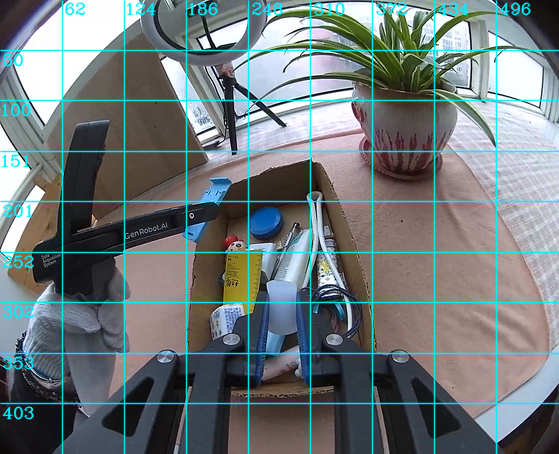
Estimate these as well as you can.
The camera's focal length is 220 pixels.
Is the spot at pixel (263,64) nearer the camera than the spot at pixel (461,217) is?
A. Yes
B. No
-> B
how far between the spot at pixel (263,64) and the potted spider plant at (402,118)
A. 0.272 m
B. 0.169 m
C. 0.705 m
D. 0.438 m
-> D
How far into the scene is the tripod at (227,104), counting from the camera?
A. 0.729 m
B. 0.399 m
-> B
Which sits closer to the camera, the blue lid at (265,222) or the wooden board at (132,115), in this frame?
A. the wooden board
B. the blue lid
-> B
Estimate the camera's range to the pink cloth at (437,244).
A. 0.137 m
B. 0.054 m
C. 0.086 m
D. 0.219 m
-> D
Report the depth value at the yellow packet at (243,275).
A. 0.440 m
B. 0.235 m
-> B
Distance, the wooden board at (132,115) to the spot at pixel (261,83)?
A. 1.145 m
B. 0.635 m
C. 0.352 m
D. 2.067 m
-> C
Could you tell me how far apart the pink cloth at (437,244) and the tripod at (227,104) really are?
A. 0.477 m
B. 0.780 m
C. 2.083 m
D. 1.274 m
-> A
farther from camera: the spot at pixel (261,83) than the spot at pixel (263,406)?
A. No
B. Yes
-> B
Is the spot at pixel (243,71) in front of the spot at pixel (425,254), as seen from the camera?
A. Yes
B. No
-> B
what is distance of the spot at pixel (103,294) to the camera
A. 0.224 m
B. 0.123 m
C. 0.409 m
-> B
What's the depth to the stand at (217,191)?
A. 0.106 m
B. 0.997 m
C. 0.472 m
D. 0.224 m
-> D
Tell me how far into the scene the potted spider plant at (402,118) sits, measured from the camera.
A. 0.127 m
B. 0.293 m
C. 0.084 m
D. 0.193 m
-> D
